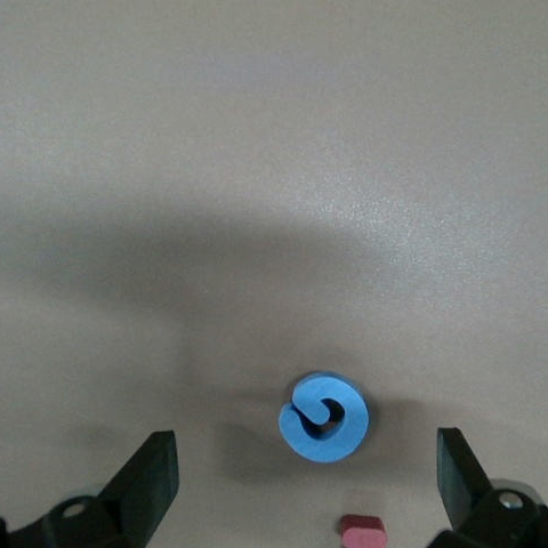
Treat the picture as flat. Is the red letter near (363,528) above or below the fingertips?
below
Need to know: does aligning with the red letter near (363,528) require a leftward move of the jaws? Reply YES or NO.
NO
